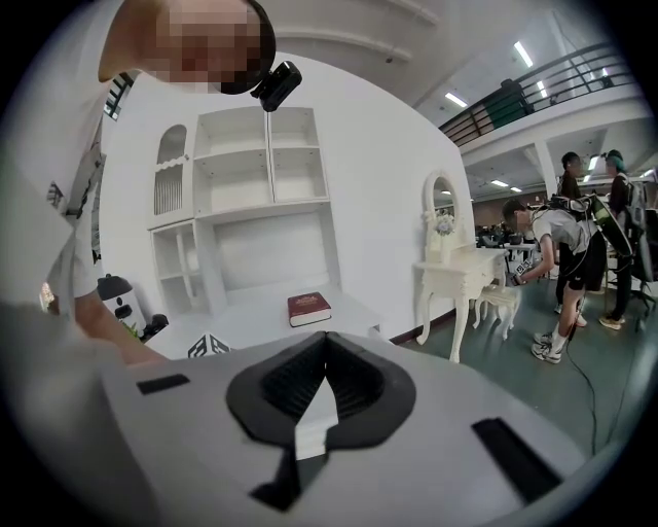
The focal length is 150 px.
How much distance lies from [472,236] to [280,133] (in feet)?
7.32

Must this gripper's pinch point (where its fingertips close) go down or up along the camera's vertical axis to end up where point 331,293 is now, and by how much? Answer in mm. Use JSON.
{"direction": "down", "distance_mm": 140}

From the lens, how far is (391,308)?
122.2 centimetres

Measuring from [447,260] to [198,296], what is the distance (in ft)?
5.84

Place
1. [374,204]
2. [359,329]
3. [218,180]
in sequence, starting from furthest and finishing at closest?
[374,204], [218,180], [359,329]

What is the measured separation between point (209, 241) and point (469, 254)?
78.98 inches

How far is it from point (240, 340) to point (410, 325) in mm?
1415

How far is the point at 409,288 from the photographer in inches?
49.97

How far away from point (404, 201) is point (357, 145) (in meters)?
0.59

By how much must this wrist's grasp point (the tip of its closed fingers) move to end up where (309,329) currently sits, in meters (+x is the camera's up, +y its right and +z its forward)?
(-0.196, -0.061, 0.413)

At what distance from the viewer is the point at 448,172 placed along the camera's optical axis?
1305mm

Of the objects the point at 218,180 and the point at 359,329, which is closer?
the point at 359,329

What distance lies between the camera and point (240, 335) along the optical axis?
515mm

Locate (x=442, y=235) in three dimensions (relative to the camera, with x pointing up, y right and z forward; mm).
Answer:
(179, 836, 994)

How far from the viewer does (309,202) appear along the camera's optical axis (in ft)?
2.52

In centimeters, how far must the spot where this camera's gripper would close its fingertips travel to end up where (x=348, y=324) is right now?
46.0

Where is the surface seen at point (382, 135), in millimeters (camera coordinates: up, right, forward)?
(1067, 461, 1090)

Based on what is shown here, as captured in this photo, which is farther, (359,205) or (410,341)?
(410,341)

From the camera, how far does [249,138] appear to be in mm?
833

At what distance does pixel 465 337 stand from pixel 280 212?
1952 millimetres

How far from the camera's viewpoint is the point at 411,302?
4.231 ft

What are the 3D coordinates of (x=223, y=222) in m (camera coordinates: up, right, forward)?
(0.222, -0.642, 0.827)

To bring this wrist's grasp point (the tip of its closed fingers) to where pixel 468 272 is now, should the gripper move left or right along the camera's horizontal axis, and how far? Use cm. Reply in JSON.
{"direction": "right", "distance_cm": 89.9}

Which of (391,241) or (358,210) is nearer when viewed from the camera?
(358,210)

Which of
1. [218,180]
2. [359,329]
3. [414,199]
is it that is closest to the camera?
[359,329]

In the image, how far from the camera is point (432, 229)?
3.876 ft

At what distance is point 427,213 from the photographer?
1191 millimetres
